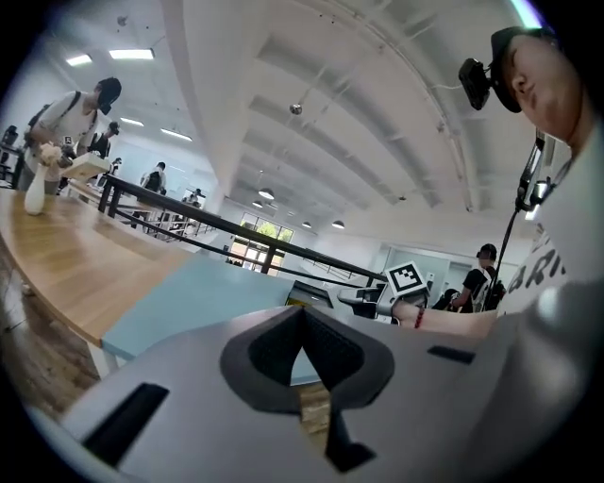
Please tell me the depth of the surface at (297, 190) as seen from the camera. Roughly is fine. Answer in a sentence.

It's roughly 6.3m from the lens.

What is the Euclidean distance between the surface at (297, 190) and the surface at (181, 156)? Roughly is fine. Tell me briefly.

Somewhere around 4.9m.

For the log: distance between the surface at (184, 151) and the surface at (335, 180)? Roughly is fine. Answer in a sentence.

I'd say 5.8m.

Straight-line distance, the surface at (331, 194) to the surface at (200, 298)? Roughly is fine. Tell me briefly.

Just about 6.1m.

What depth does the camera see the surface at (377, 190) at? Roughly is fine. Tell me briefly.

Roughly 4.5m.

